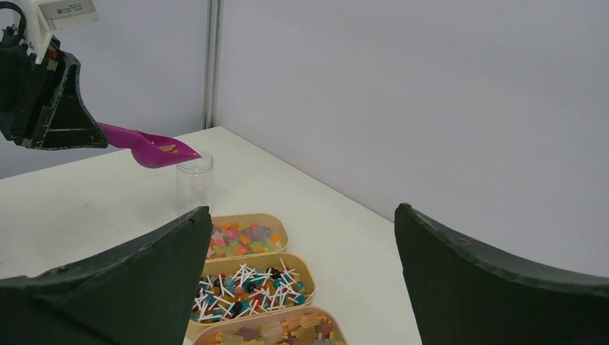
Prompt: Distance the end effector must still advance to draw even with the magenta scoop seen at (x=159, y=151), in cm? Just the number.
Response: 22.3

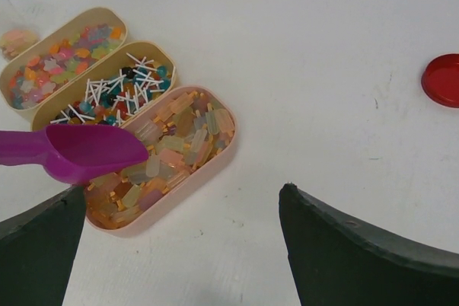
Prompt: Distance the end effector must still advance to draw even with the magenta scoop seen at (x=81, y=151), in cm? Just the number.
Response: 11.4

